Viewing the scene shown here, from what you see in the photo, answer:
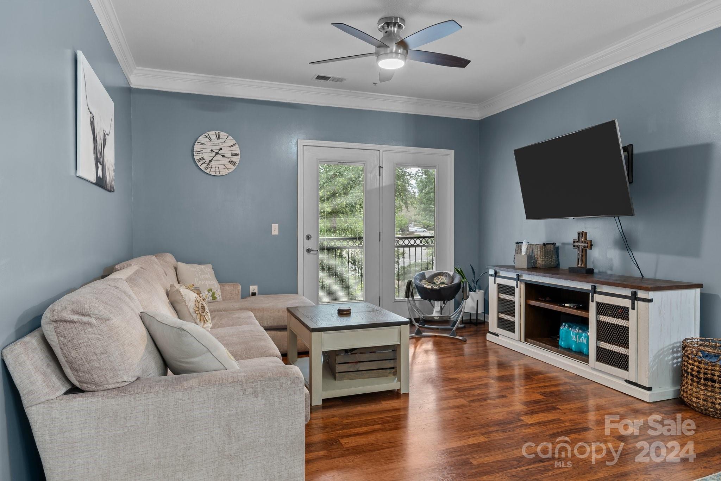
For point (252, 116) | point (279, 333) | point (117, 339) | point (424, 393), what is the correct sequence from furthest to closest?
1. point (252, 116)
2. point (279, 333)
3. point (424, 393)
4. point (117, 339)

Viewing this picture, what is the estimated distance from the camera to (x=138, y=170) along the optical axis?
4367mm

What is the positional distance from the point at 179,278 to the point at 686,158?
13.2 ft

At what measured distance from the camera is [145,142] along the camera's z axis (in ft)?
14.4

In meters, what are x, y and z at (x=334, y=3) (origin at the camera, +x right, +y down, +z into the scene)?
(-0.17, -1.55, 3.04)

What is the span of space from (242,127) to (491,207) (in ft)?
9.57

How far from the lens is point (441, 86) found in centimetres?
482

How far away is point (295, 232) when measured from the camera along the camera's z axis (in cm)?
491

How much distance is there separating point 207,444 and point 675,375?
9.79ft

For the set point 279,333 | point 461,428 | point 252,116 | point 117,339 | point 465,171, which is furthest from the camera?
point 465,171

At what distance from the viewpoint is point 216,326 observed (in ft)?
10.6

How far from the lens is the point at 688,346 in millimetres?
2910

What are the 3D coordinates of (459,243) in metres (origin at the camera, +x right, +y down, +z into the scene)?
(1.19, 0.04, 5.59)

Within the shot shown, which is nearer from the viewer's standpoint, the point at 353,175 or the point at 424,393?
the point at 424,393

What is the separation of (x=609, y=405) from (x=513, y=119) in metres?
3.19

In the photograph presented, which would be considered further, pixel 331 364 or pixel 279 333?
pixel 279 333

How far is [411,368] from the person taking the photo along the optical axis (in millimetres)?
3652

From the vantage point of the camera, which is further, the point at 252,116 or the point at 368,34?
the point at 252,116

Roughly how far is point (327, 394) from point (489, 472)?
44.1 inches

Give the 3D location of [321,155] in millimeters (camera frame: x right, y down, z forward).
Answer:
(-413, -915, 4996)

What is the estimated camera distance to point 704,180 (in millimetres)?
3152

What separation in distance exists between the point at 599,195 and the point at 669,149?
0.56 m

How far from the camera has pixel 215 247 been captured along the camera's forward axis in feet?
15.2
